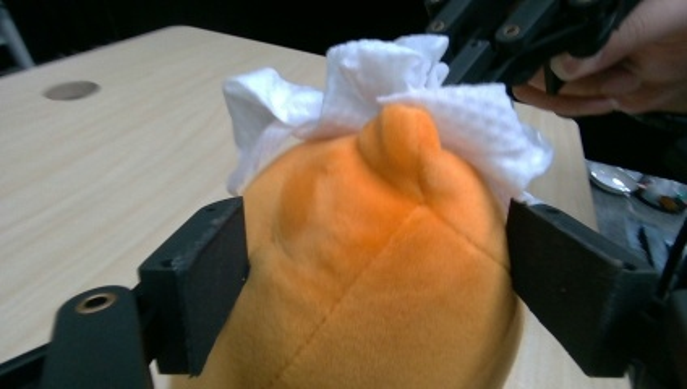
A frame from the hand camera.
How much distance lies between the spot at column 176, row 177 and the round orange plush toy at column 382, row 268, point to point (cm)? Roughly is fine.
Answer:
My estimate is 24 centimetres.
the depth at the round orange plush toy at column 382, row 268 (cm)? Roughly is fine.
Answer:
About 8 centimetres from the camera.
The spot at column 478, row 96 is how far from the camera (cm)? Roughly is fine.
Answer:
Maybe 10 centimetres.
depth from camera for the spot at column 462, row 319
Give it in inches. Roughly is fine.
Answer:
3 inches or so.
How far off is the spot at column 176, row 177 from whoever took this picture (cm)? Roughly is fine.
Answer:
Depth: 28 centimetres.
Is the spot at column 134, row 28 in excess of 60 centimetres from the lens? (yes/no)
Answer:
yes
